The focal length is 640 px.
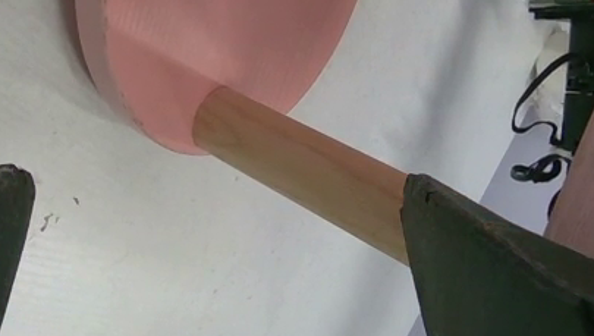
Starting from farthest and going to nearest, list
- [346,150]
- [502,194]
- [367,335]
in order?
[502,194], [367,335], [346,150]

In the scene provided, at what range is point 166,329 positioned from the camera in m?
0.387

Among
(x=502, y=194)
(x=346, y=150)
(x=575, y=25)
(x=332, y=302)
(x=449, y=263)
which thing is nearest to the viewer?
(x=449, y=263)

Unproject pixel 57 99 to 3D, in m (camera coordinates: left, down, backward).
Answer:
(0.095, -0.027, -0.243)

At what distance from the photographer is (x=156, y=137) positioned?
0.257 meters

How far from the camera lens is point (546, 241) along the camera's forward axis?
105mm

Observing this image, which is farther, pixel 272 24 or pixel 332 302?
pixel 332 302

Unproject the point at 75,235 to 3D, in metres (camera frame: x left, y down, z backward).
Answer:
(0.102, 0.031, -0.286)

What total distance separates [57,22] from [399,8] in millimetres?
295

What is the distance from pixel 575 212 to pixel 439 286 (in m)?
0.032

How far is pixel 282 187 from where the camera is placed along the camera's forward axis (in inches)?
10.06

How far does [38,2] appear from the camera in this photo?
0.216 m

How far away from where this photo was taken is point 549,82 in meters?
0.885

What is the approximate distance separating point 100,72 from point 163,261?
153 millimetres

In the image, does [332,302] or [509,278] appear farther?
[332,302]

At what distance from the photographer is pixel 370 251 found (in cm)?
63.7

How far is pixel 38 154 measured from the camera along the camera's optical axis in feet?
0.811

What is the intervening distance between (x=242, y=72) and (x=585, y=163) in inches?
7.27

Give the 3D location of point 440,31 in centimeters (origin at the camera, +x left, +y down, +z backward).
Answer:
(-12.2, -11.8, -55.1)

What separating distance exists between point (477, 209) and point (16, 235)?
0.317 feet

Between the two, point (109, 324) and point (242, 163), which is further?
point (109, 324)

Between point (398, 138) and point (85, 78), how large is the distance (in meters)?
0.369

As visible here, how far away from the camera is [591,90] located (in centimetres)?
50.9
